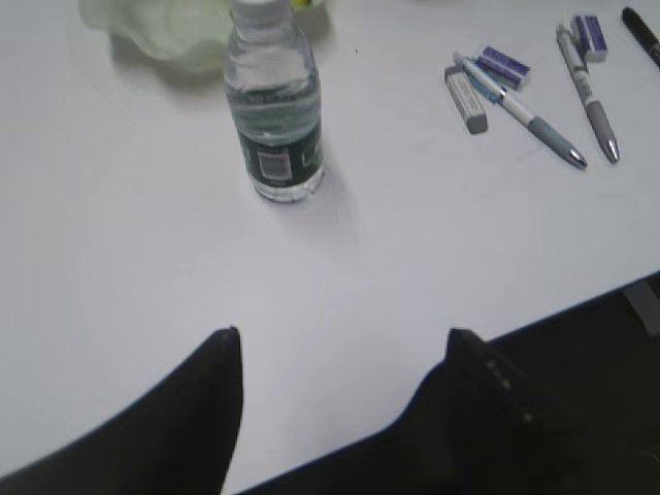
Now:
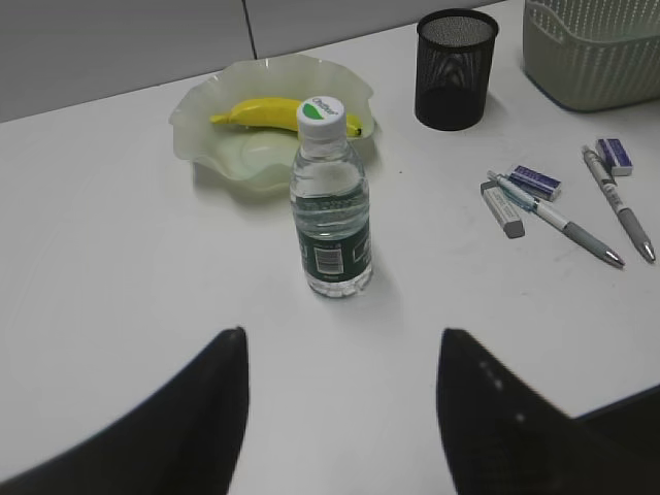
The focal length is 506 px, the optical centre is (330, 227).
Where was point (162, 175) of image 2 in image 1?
[71, 47]
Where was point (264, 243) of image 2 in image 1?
[200, 137]
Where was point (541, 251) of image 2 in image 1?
[504, 148]
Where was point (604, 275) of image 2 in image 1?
[566, 177]
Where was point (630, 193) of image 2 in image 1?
[602, 83]
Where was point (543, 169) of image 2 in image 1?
[513, 52]
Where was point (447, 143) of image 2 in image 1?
[410, 16]
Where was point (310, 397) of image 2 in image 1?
[257, 310]
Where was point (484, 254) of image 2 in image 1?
[444, 152]
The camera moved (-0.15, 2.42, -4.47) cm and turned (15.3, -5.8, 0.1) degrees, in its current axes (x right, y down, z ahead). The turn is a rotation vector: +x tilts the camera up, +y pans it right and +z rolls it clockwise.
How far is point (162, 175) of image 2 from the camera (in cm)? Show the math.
Match in image 1: (71, 47)
Lens distortion: small
Corrected for the turn = (71, 47) rotated by (-15.3, 5.8, -0.1) degrees = (144, 194)
Shift in y = 194 − 175 = 19 px
Pixels from centre = 194 − 227 = -33 px
Depth = (focal length × move down − pixels from centre × move ahead) / shift = (506 × 2.42 − (-33) × (-4.47)) / 19 = (1224.52 − 147.51) / 19 = 1077.01 / 19 = 56.7 cm
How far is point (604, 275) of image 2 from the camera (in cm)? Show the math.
Match in image 1: (566, 177)
Lens distortion: small
Corrected for the turn = (566, 177) rotated by (-15.3, 5.8, -0.1) degrees = (635, 314)
Shift in y = 314 − 275 = 39 px
Pixels from centre = 314 − 227 = 87 px
Depth = (focal length × move down − pixels from centre × move ahead) / shift = (506 × 2.42 − 87 × (-4.47)) / 39 = (1224.52 − (-388.89)) / 39 = 1613.41 / 39 = 41.4 cm
